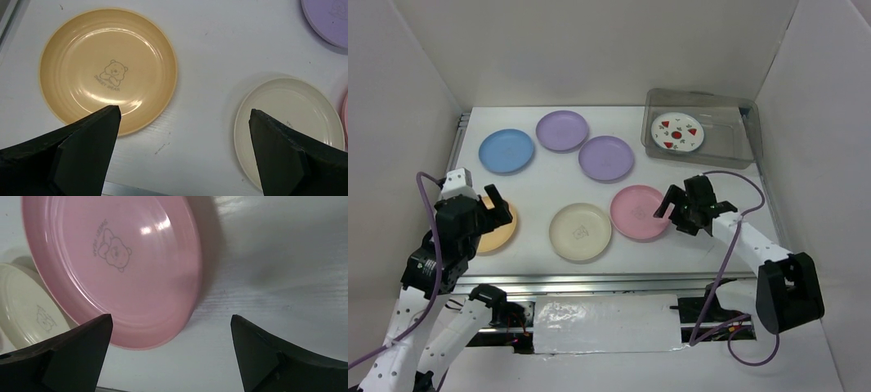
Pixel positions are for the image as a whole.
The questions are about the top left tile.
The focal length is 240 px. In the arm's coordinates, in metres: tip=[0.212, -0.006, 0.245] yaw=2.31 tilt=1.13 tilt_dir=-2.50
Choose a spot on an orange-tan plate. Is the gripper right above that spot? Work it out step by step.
Orange-tan plate: pixel (108, 71)
Where the gripper would land: (158, 132)
Error right in the image ≈ -0.081 m
Error up in the image ≈ 0.090 m
Image right, in the arm's axes = (cos(yaw), sin(yaw)) = (cos(2.31), sin(2.31)) = (-0.674, 0.739)
Image up, in the arm's axes = (-sin(yaw), cos(yaw)) = (-0.739, -0.674)
Move = error right × image right + error up × image up = -0.081 × (-0.674, 0.739) + 0.090 × (-0.739, -0.674) = (-0.012, -0.121) m
Target = tip + move = (0.212, -0.006) + (-0.012, -0.121) = (0.200, -0.127) m
Length of the move = √((-0.012)² + (-0.121)²) = 0.122 m
Lined up (within 0.02 m)? 0.122 ≥ 0.02, so no
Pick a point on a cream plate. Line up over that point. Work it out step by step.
Cream plate: pixel (297, 105)
Where the gripper would land: (158, 132)
Error right in the image ≈ 0.243 m
Error up in the image ≈ 0.051 m
Image right, in the arm's axes = (cos(yaw), sin(yaw)) = (cos(2.31), sin(2.31)) = (-0.674, 0.739)
Image up, in the arm's axes = (-sin(yaw), cos(yaw)) = (-0.739, -0.674)
Move = error right × image right + error up × image up = 0.243 × (-0.674, 0.739) + 0.051 × (-0.739, -0.674) = (-0.201, 0.145) m
Target = tip + move = (0.212, -0.006) + (-0.201, 0.145) = (0.011, 0.139) m
Length of the move = √((-0.201)² + 0.145²) = 0.248 m
Lined up already (within 0.02 m)? 0.248 ≥ 0.02, so no
